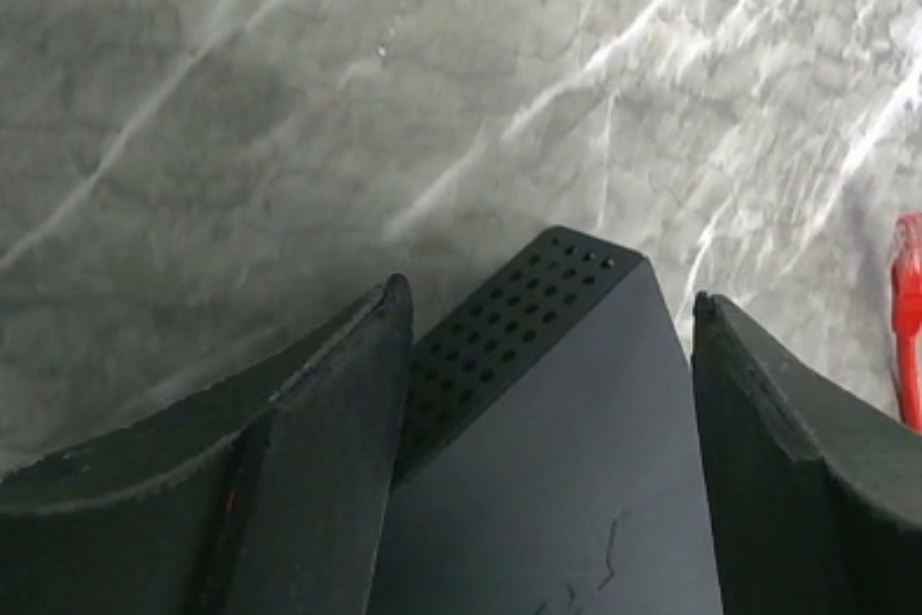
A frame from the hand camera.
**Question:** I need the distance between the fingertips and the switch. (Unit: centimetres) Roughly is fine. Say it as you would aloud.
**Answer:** four centimetres

